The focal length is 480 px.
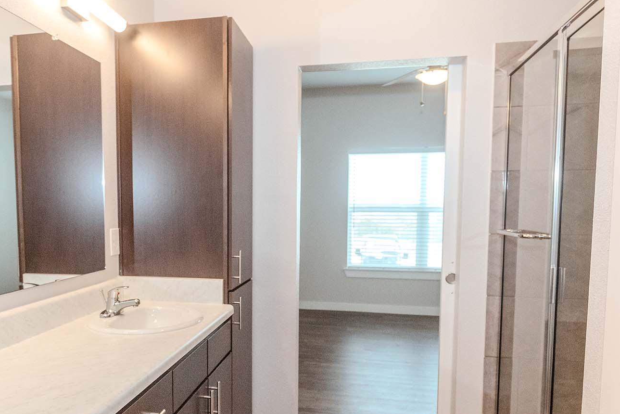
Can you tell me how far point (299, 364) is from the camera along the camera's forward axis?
387 centimetres

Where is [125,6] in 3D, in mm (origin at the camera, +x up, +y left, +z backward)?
(982, 920, -2340)

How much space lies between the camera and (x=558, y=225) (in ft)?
6.47

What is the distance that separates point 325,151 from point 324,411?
3383mm

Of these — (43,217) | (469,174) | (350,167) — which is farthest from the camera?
(350,167)

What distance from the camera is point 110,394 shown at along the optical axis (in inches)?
42.4

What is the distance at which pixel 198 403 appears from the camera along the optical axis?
173 centimetres

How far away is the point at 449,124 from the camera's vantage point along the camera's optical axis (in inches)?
106

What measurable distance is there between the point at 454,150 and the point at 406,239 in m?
3.17

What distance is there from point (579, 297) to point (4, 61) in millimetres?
2196

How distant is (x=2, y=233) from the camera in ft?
4.88

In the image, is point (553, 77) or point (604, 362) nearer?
point (604, 362)

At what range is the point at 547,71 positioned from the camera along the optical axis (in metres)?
2.16

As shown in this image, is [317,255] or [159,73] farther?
[317,255]

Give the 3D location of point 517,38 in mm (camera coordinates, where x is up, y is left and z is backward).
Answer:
(798, -971, -2547)

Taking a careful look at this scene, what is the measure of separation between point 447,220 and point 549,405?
100 cm

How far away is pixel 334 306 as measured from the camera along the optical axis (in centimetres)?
585

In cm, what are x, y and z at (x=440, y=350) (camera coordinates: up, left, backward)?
(-78, -68, -268)

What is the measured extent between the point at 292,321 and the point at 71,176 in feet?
4.50

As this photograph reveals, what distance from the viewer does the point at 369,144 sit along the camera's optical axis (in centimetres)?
575

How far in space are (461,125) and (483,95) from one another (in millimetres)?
169

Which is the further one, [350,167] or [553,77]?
[350,167]

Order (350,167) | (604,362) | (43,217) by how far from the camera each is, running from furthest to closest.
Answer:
1. (350,167)
2. (43,217)
3. (604,362)
